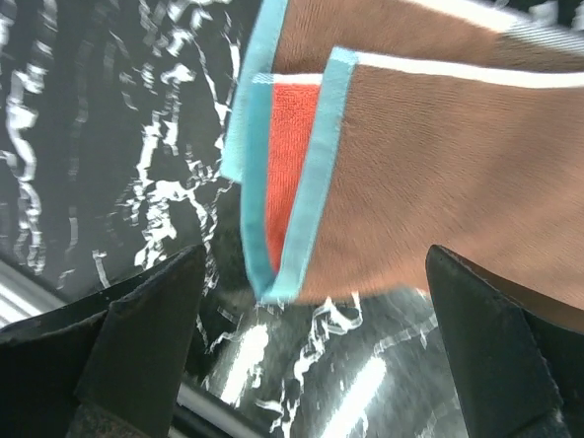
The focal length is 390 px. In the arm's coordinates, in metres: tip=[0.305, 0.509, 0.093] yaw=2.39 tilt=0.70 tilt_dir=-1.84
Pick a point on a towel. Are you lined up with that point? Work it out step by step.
Towel: pixel (321, 8)
Spot straight below the gripper: (348, 223)
Gap right in the image ≈ -0.019 m
Gap up in the image ≈ 0.100 m
Image right, in the arm's axes = (cos(yaw), sin(yaw)) = (cos(2.39), sin(2.39)) = (-0.731, 0.683)
Image up, in the arm's axes = (-sin(yaw), cos(yaw)) = (-0.683, -0.731)
Move = gap right * image right + gap up * image up = -0.019 * (-0.731, 0.683) + 0.100 * (-0.683, -0.731) = (-0.054, -0.086) m
Goal = tip + move = (0.305, 0.509) + (-0.054, -0.086) = (0.251, 0.423) m
Distance to move = sqrt((-0.054)^2 + (-0.086)^2) = 0.102 m
Lined up (within 0.02 m)? 0.102 >= 0.02, so no
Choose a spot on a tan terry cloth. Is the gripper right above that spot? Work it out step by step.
Tan terry cloth: pixel (498, 166)
Spot straight below the gripper: (348, 223)
Gap right in the image ≈ 0.064 m
Gap up in the image ≈ 0.030 m
Image right, in the arm's axes = (cos(yaw), sin(yaw)) = (cos(2.39), sin(2.39)) = (-0.731, 0.683)
Image up, in the arm's axes = (-sin(yaw), cos(yaw)) = (-0.683, -0.731)
Move = gap right * image right + gap up * image up = 0.064 * (-0.731, 0.683) + 0.030 * (-0.683, -0.731) = (-0.067, 0.022) m
Goal = tip + move = (0.305, 0.509) + (-0.067, 0.022) = (0.238, 0.531) m
Distance to move = sqrt((-0.067)^2 + 0.022^2) = 0.071 m
Lined up (within 0.02 m)? 0.071 >= 0.02, so no
